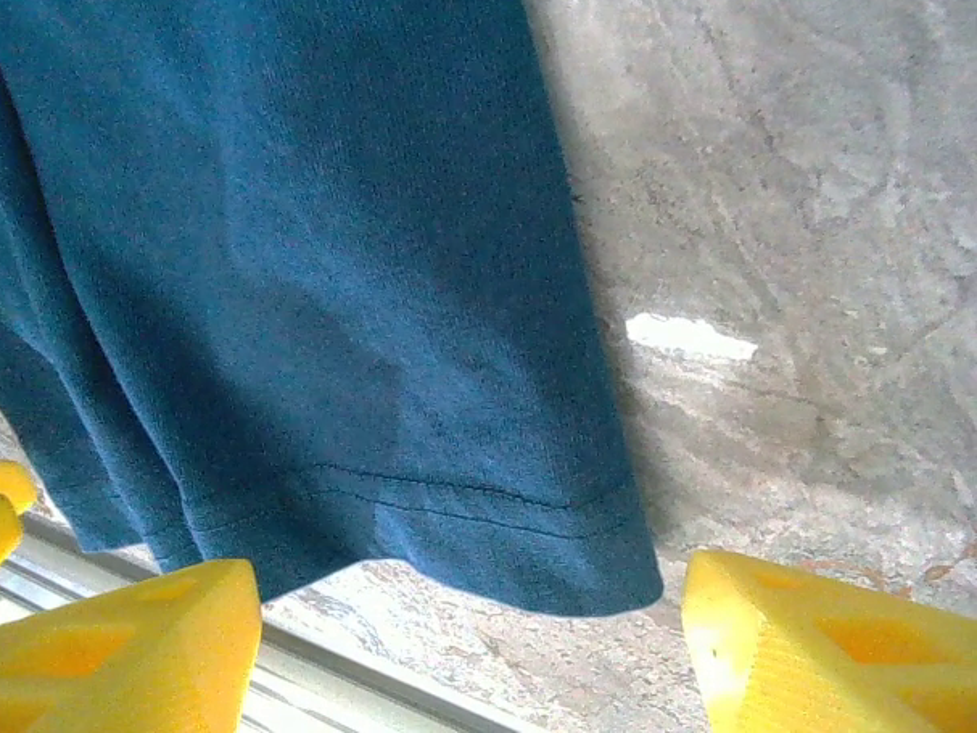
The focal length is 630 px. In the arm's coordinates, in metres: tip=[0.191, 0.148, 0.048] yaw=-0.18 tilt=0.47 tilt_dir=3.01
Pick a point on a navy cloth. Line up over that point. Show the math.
Navy cloth: at (271, 310)
Going straight down, the gripper lands at: (535, 482)
Offset right in the picture ≈ -0.058 m
Offset up in the picture ≈ 0.024 m
Picture right, in the arm's axes = (cos(yaw), sin(yaw)) = (cos(-0.18), sin(-0.18)) = (0.984, -0.179)
Picture up, in the arm's axes = (-sin(yaw), cos(yaw)) = (0.179, 0.984)
Move = offset right × picture right + offset up × picture up = -0.058 × (0.984, -0.179) + 0.024 × (0.179, 0.984) = (-0.053, 0.034) m
Goal = tip + move = (0.191, 0.148) + (-0.053, 0.034) = (0.138, 0.182) m
Distance to move = √((-0.053)² + 0.034²) = 0.063 m
Lined up before the move (within 0.02 m)? 0.063 ≥ 0.02, so no
